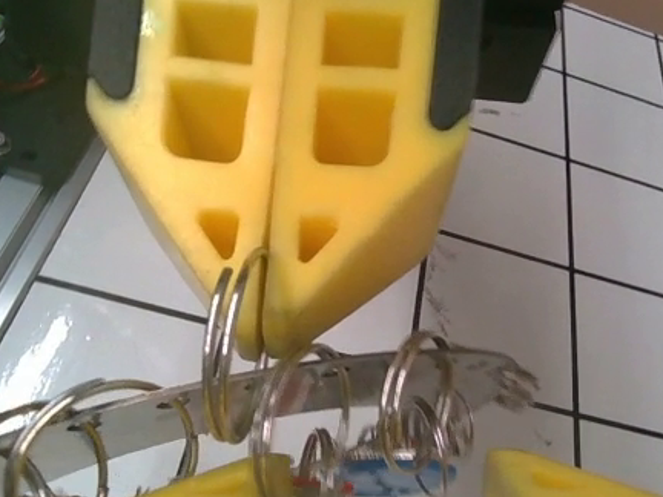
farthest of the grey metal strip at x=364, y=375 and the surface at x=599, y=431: The surface at x=599, y=431.
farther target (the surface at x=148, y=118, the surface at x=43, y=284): The surface at x=43, y=284.
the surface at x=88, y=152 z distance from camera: 14.1 inches.
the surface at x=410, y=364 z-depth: 3.8 inches.
